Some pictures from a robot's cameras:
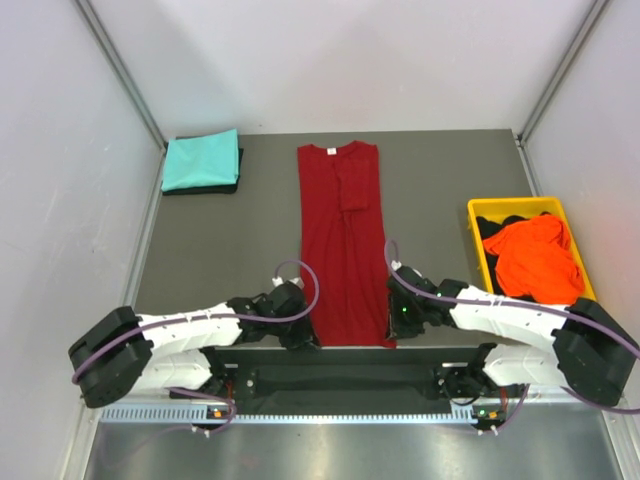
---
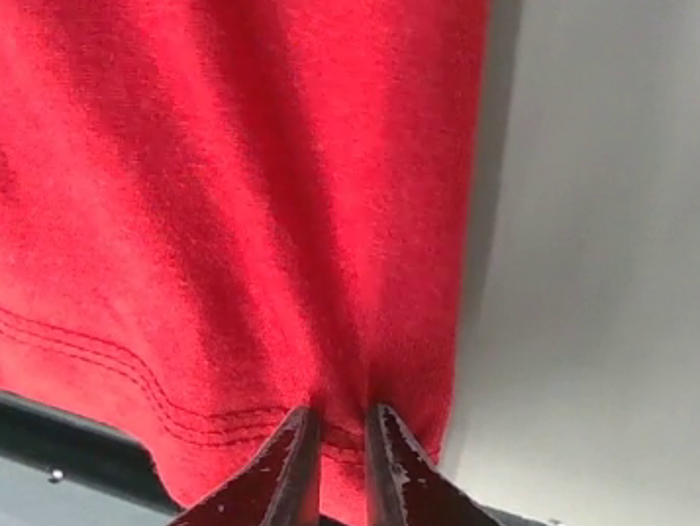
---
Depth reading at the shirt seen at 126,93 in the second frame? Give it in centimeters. around 12.0 cm
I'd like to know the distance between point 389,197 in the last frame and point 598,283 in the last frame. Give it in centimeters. around 3.5 cm
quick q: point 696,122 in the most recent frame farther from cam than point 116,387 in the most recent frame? no
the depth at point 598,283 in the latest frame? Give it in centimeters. around 11.8 cm
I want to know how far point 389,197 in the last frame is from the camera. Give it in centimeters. around 11.4 cm
